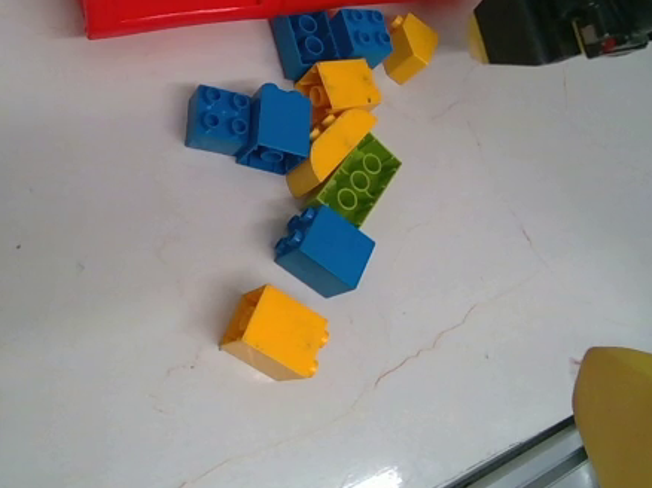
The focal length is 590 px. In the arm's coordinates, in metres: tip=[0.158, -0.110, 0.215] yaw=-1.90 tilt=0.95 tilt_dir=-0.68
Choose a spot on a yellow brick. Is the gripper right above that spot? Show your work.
Yellow brick: pixel (279, 335)
Going straight down, the gripper lands at: (85, 409)
Gap right in the image ≈ 0.083 m
Gap up in the image ≈ 0.034 m
Image right, in the arm's axes = (cos(yaw), sin(yaw)) = (cos(-1.90), sin(-1.90)) = (-0.323, -0.946)
Image up, in the arm's axes = (-sin(yaw), cos(yaw)) = (0.946, -0.323)
Move = gap right · image right + gap up · image up = 0.083 · (-0.323, -0.946) + 0.034 · (0.946, -0.323) = (0.005, -0.090) m
New position = tip + move = (0.158, -0.110) + (0.005, -0.090) = (0.163, -0.200) m
Distance to move = √(0.005² + (-0.090)²) = 0.090 m
Lined up (within 0.02 m)? 0.090 ≥ 0.02, so no
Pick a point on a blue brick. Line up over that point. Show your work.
Blue brick: pixel (279, 140)
Going straight down, the gripper lands at: (85, 409)
Gap right in the image ≈ 0.082 m
Gap up in the image ≈ 0.137 m
Image right, in the arm's axes = (cos(yaw), sin(yaw)) = (cos(-1.90), sin(-1.90)) = (-0.323, -0.946)
Image up, in the arm's axes = (-sin(yaw), cos(yaw)) = (0.946, -0.323)
Move = gap right · image right + gap up · image up = 0.082 · (-0.323, -0.946) + 0.137 · (0.946, -0.323) = (0.103, -0.122) m
New position = tip + move = (0.158, -0.110) + (0.103, -0.122) = (0.261, -0.232) m
Distance to move = √(0.103² + (-0.122)²) = 0.160 m
Lined up to begin with (within 0.02 m)? 0.160 ≥ 0.02, so no
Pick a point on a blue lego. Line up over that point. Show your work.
Blue lego: pixel (325, 252)
Going straight down, the gripper lands at: (85, 409)
Gap right in the image ≈ 0.110 m
Gap up in the image ≈ 0.078 m
Image right, in the arm's axes = (cos(yaw), sin(yaw)) = (cos(-1.90), sin(-1.90)) = (-0.323, -0.946)
Image up, in the arm's axes = (-sin(yaw), cos(yaw)) = (0.946, -0.323)
Move = gap right · image right + gap up · image up = 0.110 · (-0.323, -0.946) + 0.078 · (0.946, -0.323) = (0.038, -0.129) m
New position = tip + move = (0.158, -0.110) + (0.038, -0.129) = (0.196, -0.239) m
Distance to move = √(0.038² + (-0.129)²) = 0.134 m
Lined up to begin with (within 0.02 m)? 0.134 ≥ 0.02, so no
